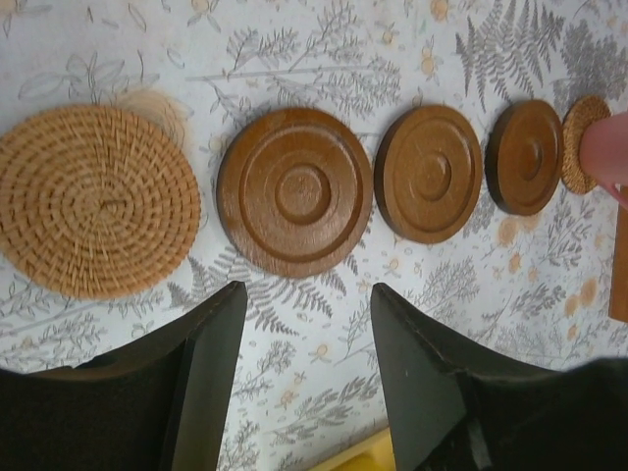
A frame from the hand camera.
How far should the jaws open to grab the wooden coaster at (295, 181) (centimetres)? 10.7 centimetres.
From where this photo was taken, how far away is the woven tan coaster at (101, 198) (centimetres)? 19.2 centimetres.
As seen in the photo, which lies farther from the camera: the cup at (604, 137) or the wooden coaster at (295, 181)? The cup.
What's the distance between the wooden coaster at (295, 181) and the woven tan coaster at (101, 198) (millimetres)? 111 millimetres.
